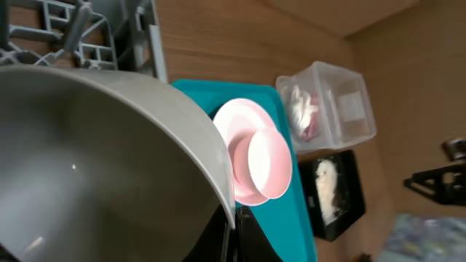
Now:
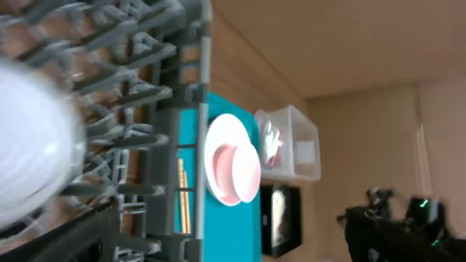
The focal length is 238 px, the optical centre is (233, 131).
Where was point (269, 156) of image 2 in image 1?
[302, 128]
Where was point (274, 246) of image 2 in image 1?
[328, 224]
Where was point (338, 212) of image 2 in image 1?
[409, 162]
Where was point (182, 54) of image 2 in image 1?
[136, 54]
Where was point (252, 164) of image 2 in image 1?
[278, 150]
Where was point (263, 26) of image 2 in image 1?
out of view
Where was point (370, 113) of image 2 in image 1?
[437, 33]
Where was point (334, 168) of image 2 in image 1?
[395, 113]
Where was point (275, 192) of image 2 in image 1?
[320, 164]
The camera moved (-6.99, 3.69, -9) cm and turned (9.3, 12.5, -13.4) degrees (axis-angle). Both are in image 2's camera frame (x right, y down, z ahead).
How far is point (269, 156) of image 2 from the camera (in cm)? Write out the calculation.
Same point in image 1: (302, 128)
Lens distortion: small
With the camera's turn undone = (302, 128) rotated by (-9.3, -12.5, 13.4) degrees = (244, 176)
Shift in x = 244 - 269 = -25 px
Pixels from centre = 244 - 233 = 11 px
Depth = (focal length * move right - pixels from centre * move ahead) / shift = (238 * (-6.99) - 11 * (-9)) / (-25) = (-1663.62 - (-99)) / (-25) = -1564.62 / (-25) = 62.6 cm
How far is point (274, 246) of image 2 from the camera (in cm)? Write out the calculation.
Same point in image 1: (328, 224)
Lens distortion: small
With the camera's turn undone = (328, 224) rotated by (-9.3, -12.5, 13.4) degrees = (249, 280)
Shift in y = 280 - 246 = 34 px
Pixels from centre = 280 - 131 = 149 px
Depth = (focal length * move down - pixels from centre * move ahead) / shift = (238 * 3.69 - 149 * (-9)) / 34 = (878.22 - (-1341)) / 34 = 2219.22 / 34 = 65.3 cm
